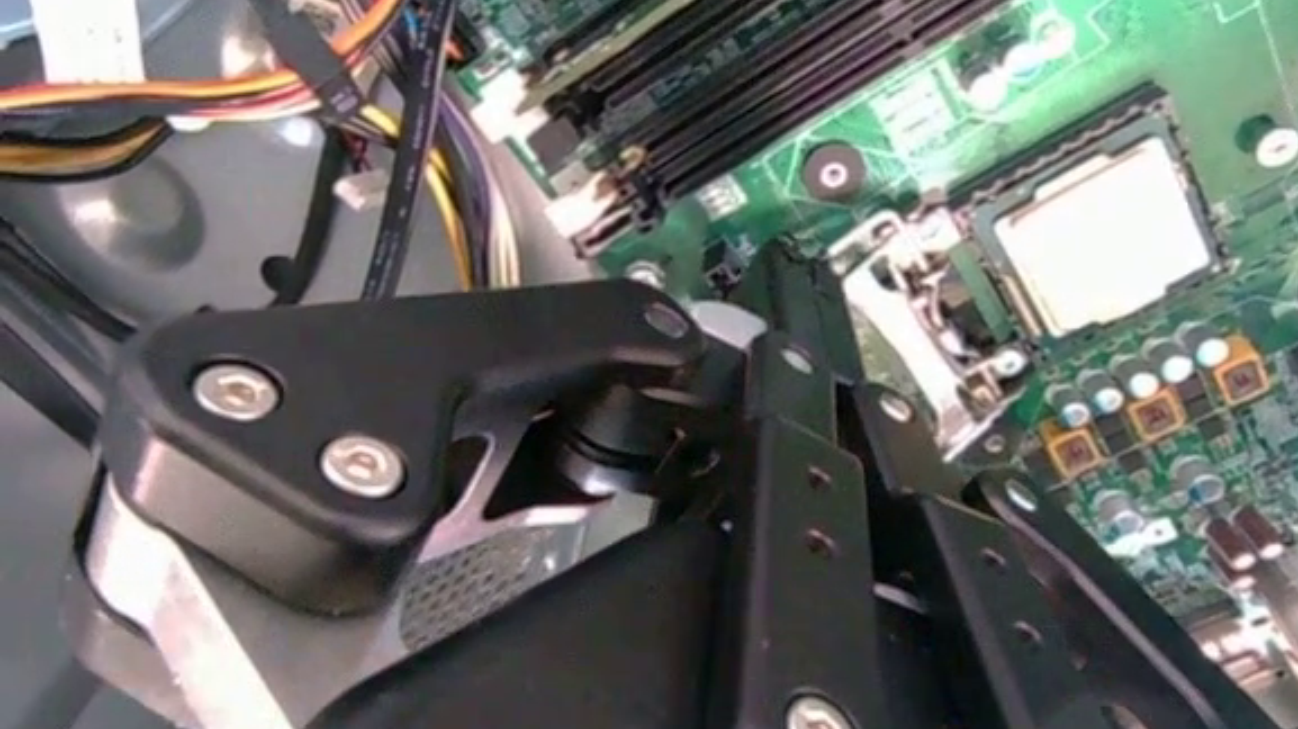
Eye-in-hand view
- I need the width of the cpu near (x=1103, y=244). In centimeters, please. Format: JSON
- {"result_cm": 3.4}
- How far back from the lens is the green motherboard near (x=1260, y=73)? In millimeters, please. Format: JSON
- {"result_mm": 161}
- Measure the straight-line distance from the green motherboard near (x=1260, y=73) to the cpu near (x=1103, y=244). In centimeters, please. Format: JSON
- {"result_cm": 4.0}
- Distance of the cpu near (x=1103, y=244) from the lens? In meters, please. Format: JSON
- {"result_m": 0.172}
